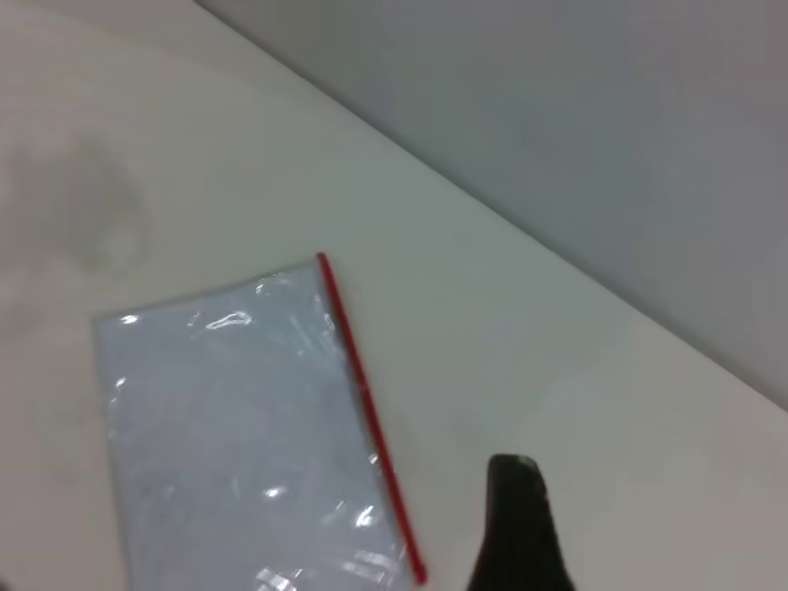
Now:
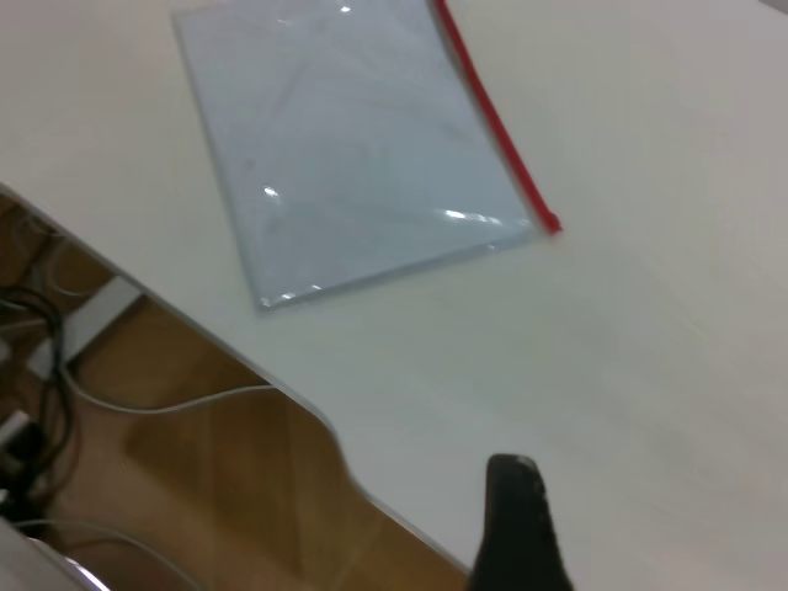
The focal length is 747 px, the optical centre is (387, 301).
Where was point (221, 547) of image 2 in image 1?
out of view
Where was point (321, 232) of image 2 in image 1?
[211, 573]
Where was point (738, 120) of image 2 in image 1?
[609, 462]
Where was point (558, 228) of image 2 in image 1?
[426, 579]
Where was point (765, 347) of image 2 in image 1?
out of view
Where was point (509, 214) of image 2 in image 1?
[386, 560]
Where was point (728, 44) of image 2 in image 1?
[611, 376]
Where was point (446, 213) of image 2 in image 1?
[329, 556]
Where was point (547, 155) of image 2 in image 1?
[430, 493]
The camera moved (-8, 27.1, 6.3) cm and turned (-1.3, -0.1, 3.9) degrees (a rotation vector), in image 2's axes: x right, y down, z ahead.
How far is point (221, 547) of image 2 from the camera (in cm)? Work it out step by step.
Same point in image 1: out of view, so can't triangulate
Depth by eye ≈ 121.3 cm
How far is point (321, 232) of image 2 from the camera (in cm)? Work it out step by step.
Same point in image 1: (211, 573)
Lens distortion: small
Without the rotation = (211, 573) rotated by (1.3, 0.1, -3.9) degrees = (232, 565)
Parallax in y = 565 − 232 = 333 px
Pixels from centre = 565 − 301 = 264 px
Depth = (focal length × move down − pixels from centre × move ahead) ÷ parallax = (747 × 27.1 − 264 × 6.3) ÷ 333 = (20243.7 − 1663.2) ÷ 333 = 18580.5 ÷ 333 = 55.8 cm
